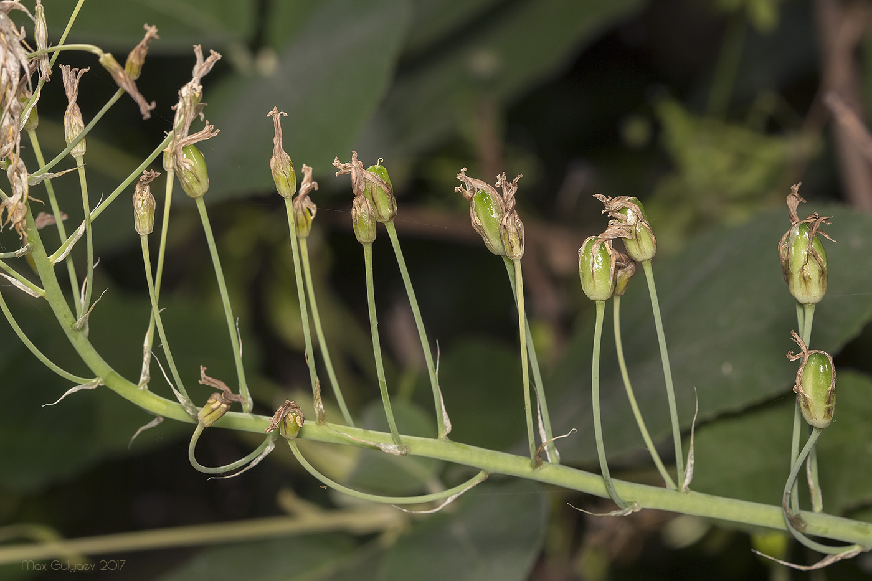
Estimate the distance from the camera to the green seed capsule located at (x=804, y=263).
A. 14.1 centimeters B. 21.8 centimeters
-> A.
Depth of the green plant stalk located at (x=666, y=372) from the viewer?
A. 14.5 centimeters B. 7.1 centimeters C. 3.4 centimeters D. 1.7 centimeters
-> A.
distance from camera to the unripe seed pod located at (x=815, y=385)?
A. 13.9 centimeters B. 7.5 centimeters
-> A.
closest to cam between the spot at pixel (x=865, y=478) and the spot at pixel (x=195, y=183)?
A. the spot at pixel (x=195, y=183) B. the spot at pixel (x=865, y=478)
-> A.
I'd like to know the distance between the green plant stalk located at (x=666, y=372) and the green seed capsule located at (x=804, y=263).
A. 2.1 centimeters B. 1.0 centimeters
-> A.
